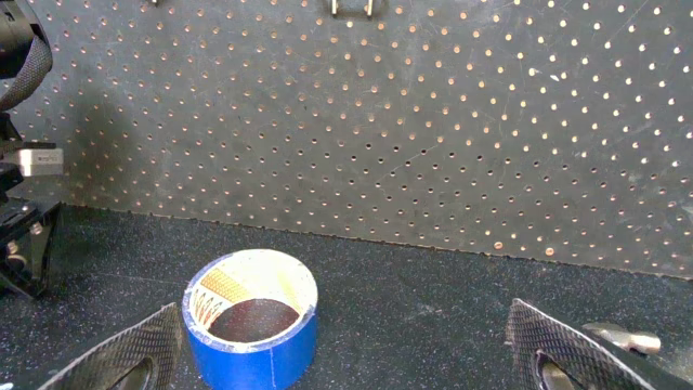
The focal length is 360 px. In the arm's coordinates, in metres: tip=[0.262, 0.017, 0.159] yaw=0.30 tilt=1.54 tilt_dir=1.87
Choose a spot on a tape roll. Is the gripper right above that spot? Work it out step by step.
Tape roll: pixel (253, 276)
Spot straight below the gripper: below the image
Offset right in the image ≈ -0.068 m
Offset up in the image ≈ 0.141 m
Image right, in the arm's axes = (cos(yaw), sin(yaw)) = (cos(0.30), sin(0.30)) = (0.955, 0.296)
Image up, in the arm's axes = (-sin(yaw), cos(yaw)) = (-0.296, 0.955)
Move = offset right · image right + offset up · image up = -0.068 · (0.955, 0.296) + 0.141 · (-0.296, 0.955) = (-0.107, 0.115) m
New position = tip + move = (0.262, 0.017) + (-0.107, 0.115) = (0.155, 0.132) m
Distance to move = √((-0.107)² + 0.115²) = 0.157 m
Lined up (within 0.02 m)? 0.157 ≥ 0.02, so no
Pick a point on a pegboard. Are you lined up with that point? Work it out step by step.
Pegboard: pixel (453, 125)
Spot straight below the gripper: below the image
Offset right in the image ≈ 0.093 m
Offset up in the image ≈ 0.237 m
Image right, in the arm's axes = (cos(yaw), sin(yaw)) = (cos(0.30), sin(0.30)) = (0.955, 0.296)
Image up, in the arm's axes = (-sin(yaw), cos(yaw)) = (-0.296, 0.955)
Move = offset right · image right + offset up · image up = 0.093 · (0.955, 0.296) + 0.237 · (-0.296, 0.955) = (0.019, 0.254) m
New position = tip + move = (0.262, 0.017) + (0.019, 0.254) = (0.281, 0.271) m
Distance to move = √(0.019² + 0.254²) = 0.255 m
Lined up (within 0.02 m)? 0.255 ≥ 0.02, so no
